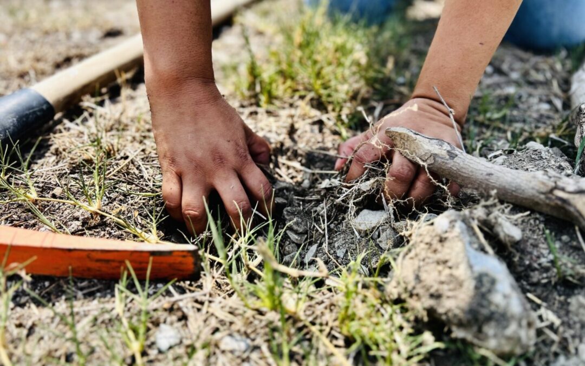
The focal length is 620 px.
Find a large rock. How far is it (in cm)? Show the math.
Location: (465, 287)
Edge pixels: (413, 236), (528, 349)
Span in pixels = sqrt((528 - 413)**2 + (349 - 236)**2) = 161 px
Real span ~ 14.6 cm
Distance = focal length * real span / span in pixels = 620 * 14.6 / 161 = 56.2 cm
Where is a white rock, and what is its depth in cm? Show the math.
Location: (370, 219)
Edge pixels: (353, 224), (387, 214)
Span in pixels = sqrt((387 - 353)**2 + (224 - 214)**2) = 35 px
Real span ~ 4.0 cm
Distance = focal length * real span / span in pixels = 620 * 4.0 / 35 = 70.9 cm
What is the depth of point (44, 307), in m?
0.604
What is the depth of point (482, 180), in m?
0.629
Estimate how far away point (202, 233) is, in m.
0.699
